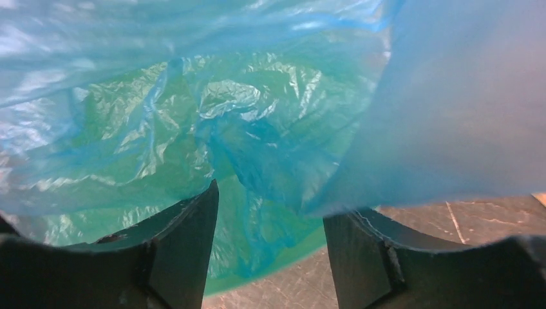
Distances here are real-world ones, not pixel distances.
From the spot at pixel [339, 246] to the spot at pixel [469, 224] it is 0.382 m.
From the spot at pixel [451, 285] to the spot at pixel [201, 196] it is 0.093 m.
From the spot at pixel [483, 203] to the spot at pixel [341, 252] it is 0.402 m.
